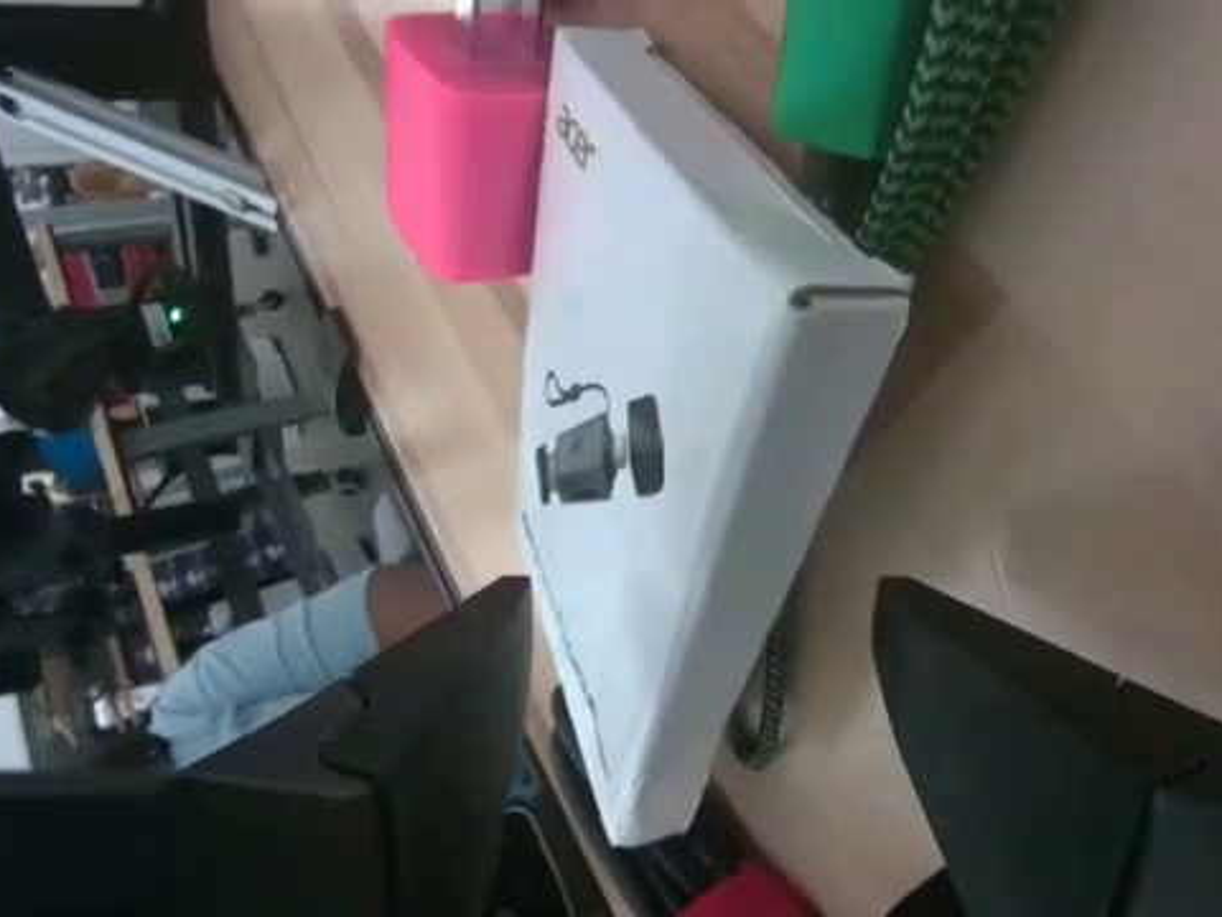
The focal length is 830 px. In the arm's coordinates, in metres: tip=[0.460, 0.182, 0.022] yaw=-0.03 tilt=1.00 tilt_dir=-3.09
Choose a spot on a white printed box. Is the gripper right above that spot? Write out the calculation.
White printed box: pixel (675, 459)
Going straight down, the gripper lands at: (710, 602)
Error right in the image ~ -0.007 m
Error up in the image ~ 0.019 m
Image right, in the arm's axes = (cos(yaw), sin(yaw)) = (cos(-0.03), sin(-0.03)) = (1.000, -0.030)
Image up, in the arm's axes = (-sin(yaw), cos(yaw)) = (0.030, 1.000)
Move = error right * image right + error up * image up = -0.007 * (1.000, -0.030) + 0.019 * (0.030, 1.000) = (-0.006, 0.019) m
New position = tip + move = (0.460, 0.182) + (-0.006, 0.019) = (0.454, 0.201) m
Length of the move = sqrt((-0.006)**2 + 0.019**2) = 0.01992 m
Lined up (within 0.02 m)? 0.01992 < 0.02, so yes
